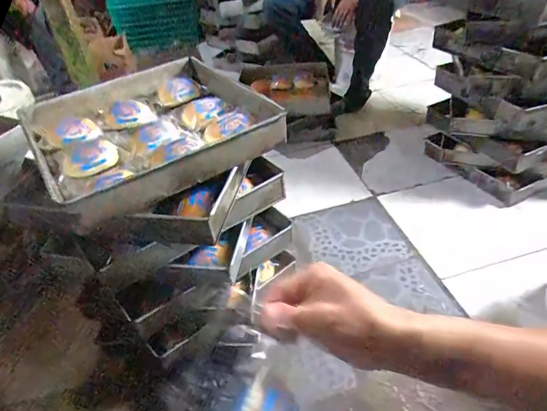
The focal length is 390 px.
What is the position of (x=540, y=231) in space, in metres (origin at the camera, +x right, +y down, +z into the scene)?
(0.928, 0.090, 1.365)

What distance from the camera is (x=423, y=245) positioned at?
1.463 metres

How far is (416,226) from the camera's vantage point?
1418 mm

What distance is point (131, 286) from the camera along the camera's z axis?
2.755 feet

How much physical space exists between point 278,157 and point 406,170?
18.92 inches

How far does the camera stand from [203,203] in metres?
0.730

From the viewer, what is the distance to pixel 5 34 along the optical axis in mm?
2120

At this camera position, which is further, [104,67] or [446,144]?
[104,67]

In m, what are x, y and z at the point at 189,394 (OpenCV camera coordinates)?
(-0.188, 0.422, 0.878)

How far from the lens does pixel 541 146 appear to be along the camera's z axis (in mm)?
1190

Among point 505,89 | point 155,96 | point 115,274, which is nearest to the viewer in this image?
point 115,274

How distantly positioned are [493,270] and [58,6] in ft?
5.692

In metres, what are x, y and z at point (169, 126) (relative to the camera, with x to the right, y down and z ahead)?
(-0.207, -0.159, 0.785)

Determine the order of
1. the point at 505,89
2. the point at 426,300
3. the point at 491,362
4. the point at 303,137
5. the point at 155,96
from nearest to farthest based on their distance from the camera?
the point at 491,362, the point at 155,96, the point at 426,300, the point at 505,89, the point at 303,137

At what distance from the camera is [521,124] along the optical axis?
1.151 m

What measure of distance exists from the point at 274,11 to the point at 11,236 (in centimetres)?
160.0

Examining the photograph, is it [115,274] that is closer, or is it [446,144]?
[115,274]

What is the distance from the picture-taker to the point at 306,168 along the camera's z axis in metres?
1.539

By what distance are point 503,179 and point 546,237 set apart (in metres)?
0.303

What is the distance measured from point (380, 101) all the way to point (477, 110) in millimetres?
529

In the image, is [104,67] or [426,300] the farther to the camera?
[104,67]

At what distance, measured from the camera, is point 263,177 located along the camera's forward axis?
0.832 m

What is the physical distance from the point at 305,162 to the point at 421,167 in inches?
17.00
